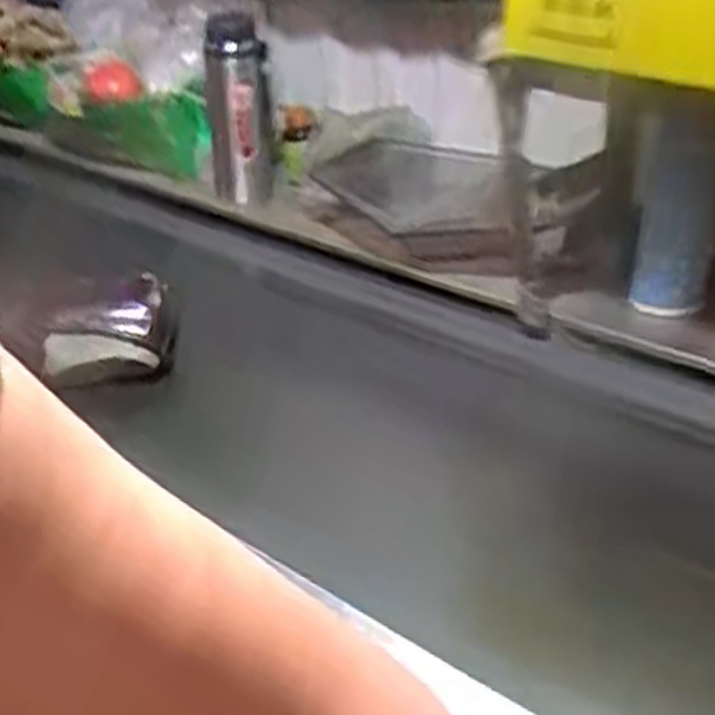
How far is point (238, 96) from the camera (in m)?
1.194
